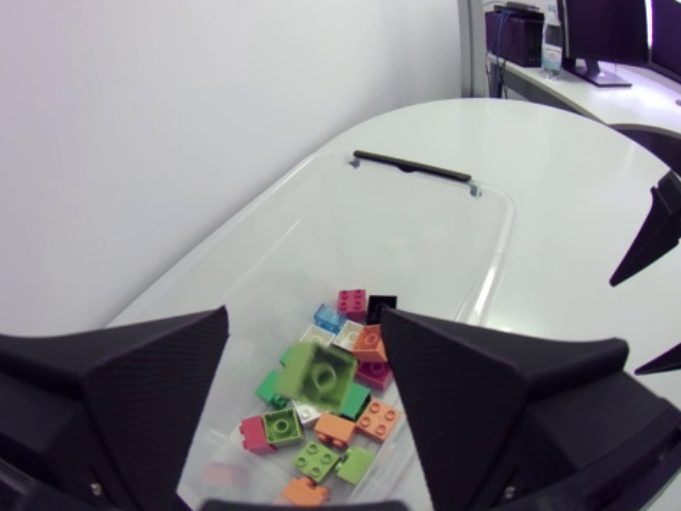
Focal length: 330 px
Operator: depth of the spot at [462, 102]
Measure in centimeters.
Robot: 76.0 cm
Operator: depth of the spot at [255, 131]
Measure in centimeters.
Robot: 53.1 cm
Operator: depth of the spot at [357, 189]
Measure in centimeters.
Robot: 29.5 cm
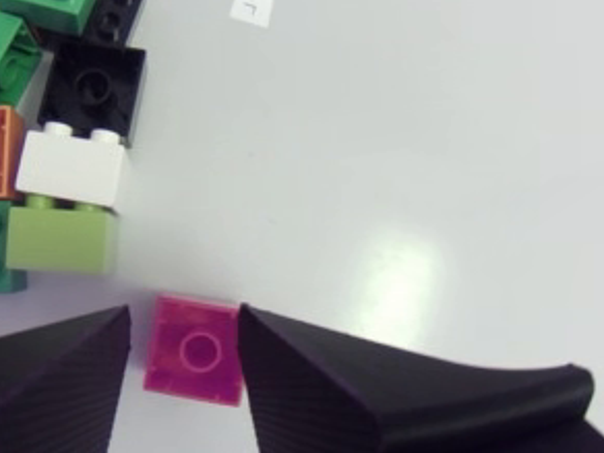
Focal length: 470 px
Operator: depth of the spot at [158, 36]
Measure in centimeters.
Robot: 16.7 cm
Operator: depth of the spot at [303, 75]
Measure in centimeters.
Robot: 18.2 cm
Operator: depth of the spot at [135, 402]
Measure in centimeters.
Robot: 15.6 cm
